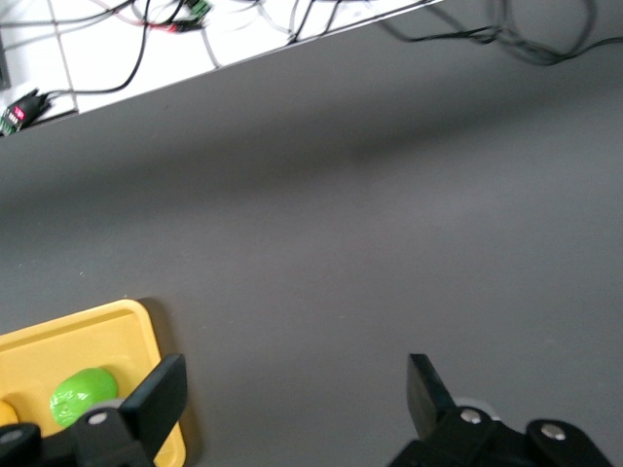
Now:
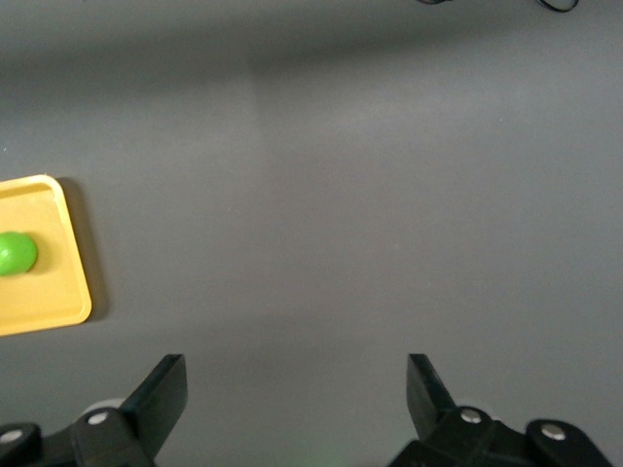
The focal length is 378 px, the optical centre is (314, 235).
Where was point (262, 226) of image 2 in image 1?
[384, 332]
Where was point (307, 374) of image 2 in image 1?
out of view
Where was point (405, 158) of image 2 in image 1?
[544, 235]
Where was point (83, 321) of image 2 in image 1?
out of view
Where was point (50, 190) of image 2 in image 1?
[132, 314]
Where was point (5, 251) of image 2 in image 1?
[83, 394]
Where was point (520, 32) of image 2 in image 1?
out of view
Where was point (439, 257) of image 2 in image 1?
[606, 348]
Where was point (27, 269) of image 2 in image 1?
hidden
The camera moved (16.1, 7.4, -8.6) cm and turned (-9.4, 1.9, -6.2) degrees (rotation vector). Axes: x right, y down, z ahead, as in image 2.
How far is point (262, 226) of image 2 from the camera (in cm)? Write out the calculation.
In image 1: (384, 332)
Lens distortion: small
Without the rotation = (384, 332) rotated by (9.4, -1.9, 6.2) degrees = (362, 274)
Shift in x = 362 - 262 = 100 px
Pixels from centre = 362 - 314 = 48 px
Depth = (focal length · move right - pixels from centre · move ahead) / shift = (378 · 16.1 - 48 · (-8.6)) / 100 = (6085.8 - (-412.8)) / 100 = 6498.6 / 100 = 65.0 cm
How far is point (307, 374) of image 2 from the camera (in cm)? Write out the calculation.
In image 1: out of view, so can't triangulate
Depth by eye ≈ 68.3 cm
